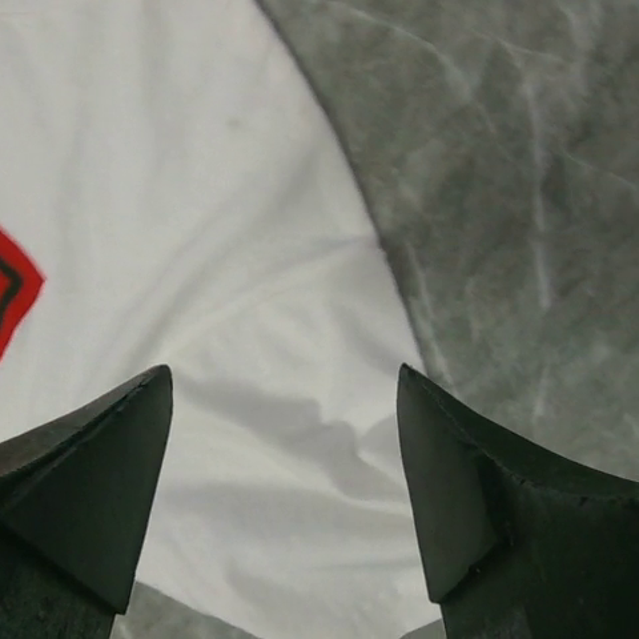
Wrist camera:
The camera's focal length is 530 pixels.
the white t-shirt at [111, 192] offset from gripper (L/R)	left by 8.2 centimetres
